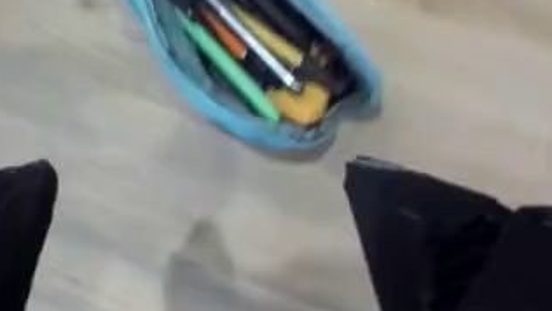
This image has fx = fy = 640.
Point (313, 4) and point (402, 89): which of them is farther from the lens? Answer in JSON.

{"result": "point (402, 89)"}

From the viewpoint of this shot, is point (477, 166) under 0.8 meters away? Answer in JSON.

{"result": true}

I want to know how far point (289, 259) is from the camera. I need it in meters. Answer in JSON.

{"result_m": 0.441}

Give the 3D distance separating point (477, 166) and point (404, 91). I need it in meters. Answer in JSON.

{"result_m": 0.070}

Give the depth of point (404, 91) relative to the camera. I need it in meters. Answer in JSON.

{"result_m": 0.462}

